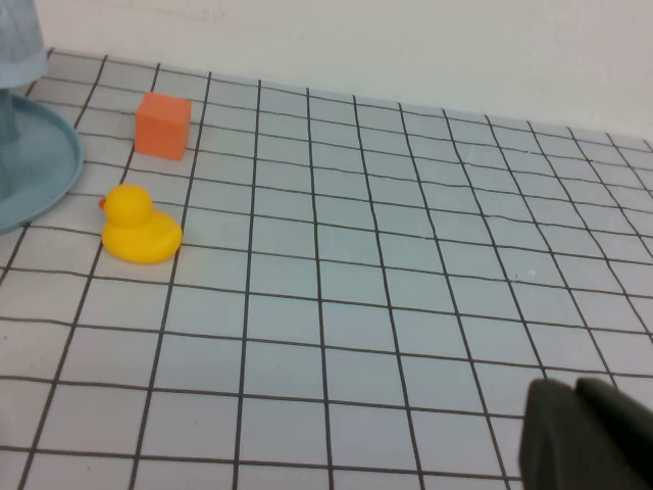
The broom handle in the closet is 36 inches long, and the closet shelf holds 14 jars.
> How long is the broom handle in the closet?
The broom handle is 36 inches long.
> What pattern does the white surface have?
It has a grid of dark lines.
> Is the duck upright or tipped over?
Upright
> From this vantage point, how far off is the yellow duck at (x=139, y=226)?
roughly 14.1 inches
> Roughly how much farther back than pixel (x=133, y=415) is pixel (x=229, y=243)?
roughly 4.0 inches
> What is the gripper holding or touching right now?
The gripper does not appear to be holding or touching anything.
